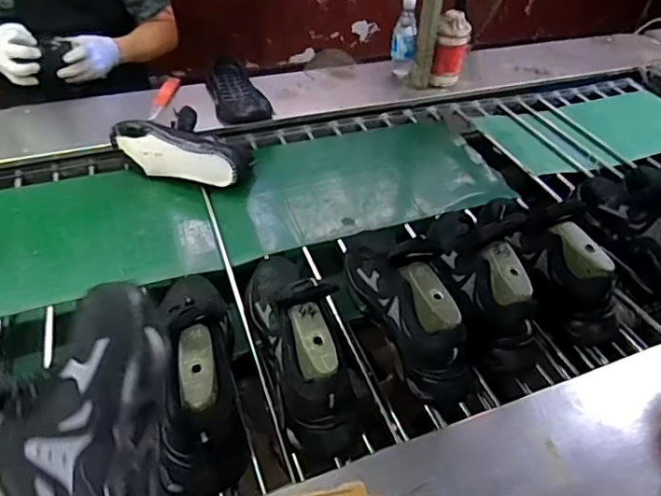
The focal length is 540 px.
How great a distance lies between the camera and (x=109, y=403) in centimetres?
49.5

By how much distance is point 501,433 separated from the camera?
71.2cm

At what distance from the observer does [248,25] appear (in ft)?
8.45

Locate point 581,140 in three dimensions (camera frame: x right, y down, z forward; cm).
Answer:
(66.7, -28.8, 141.3)

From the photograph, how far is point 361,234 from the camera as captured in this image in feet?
3.05

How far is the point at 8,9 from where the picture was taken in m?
1.36

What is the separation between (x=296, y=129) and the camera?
1.32 m

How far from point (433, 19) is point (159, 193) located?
795mm

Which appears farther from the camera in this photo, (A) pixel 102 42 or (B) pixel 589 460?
(A) pixel 102 42

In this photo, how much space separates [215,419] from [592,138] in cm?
124.4

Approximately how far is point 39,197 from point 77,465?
0.78 metres

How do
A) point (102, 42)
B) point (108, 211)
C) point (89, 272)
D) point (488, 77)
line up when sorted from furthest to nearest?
point (488, 77)
point (102, 42)
point (108, 211)
point (89, 272)

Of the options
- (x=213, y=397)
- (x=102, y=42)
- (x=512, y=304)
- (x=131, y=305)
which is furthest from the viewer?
(x=102, y=42)

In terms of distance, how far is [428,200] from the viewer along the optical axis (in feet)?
3.99

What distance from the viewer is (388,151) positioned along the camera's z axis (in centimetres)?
131.3

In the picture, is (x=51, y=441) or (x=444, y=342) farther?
(x=444, y=342)

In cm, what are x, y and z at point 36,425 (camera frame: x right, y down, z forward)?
(-23.3, 13.9, 45.1)

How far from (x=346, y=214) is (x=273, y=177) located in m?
0.20

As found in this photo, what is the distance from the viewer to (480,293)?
823 mm

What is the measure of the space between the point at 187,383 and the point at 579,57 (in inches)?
63.92

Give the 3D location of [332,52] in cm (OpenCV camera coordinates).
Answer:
(1.0, -75.9, 203.9)

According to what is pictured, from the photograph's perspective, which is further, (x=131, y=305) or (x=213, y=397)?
(x=213, y=397)

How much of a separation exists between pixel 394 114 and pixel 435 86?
15.1cm
